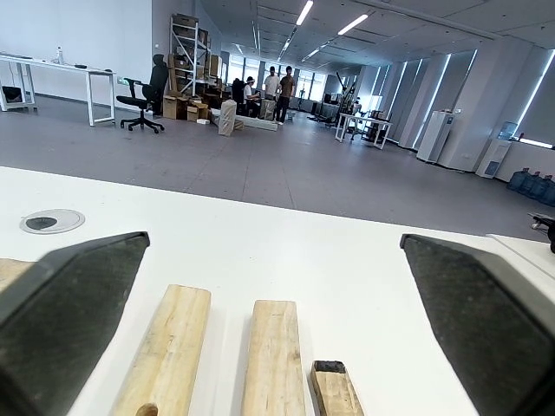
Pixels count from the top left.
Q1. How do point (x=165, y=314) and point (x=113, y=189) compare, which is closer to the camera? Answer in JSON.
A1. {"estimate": "point (x=165, y=314)"}

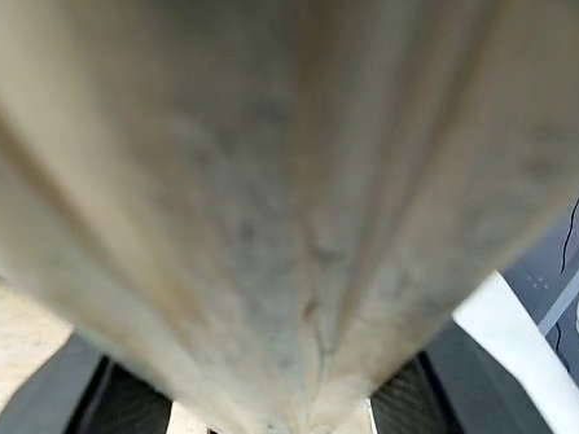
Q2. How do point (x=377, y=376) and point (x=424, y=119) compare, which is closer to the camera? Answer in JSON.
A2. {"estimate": "point (x=424, y=119)"}

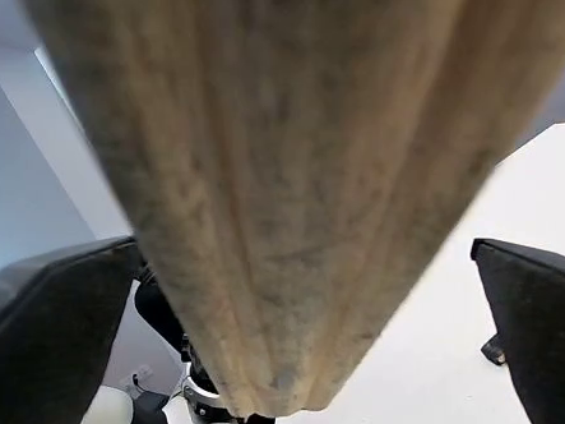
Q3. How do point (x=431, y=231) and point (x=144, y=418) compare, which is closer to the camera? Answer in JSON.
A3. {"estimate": "point (x=431, y=231)"}

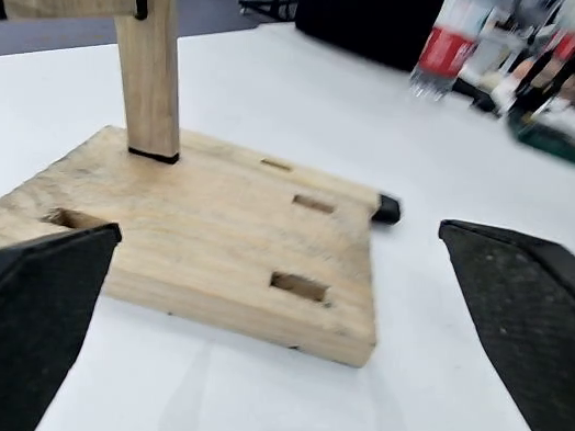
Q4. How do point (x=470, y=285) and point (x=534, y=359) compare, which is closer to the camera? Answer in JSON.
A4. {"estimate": "point (x=534, y=359)"}

